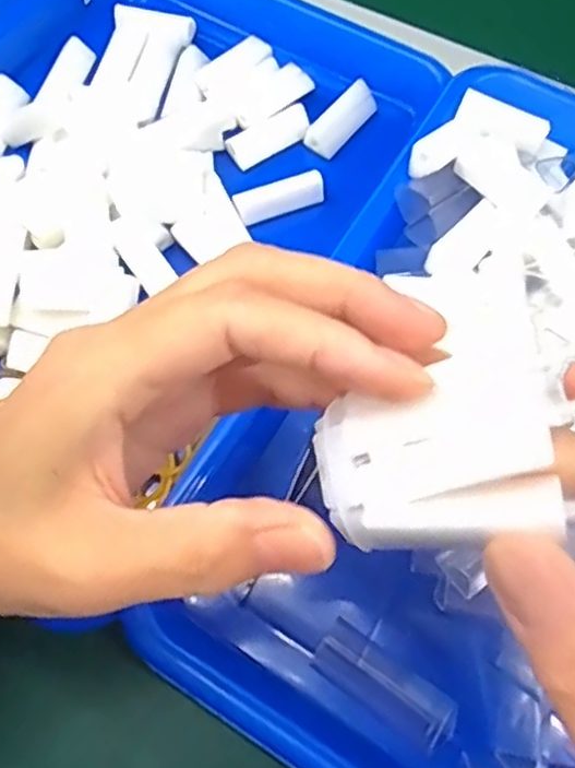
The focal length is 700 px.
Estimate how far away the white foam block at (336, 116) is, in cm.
38.5
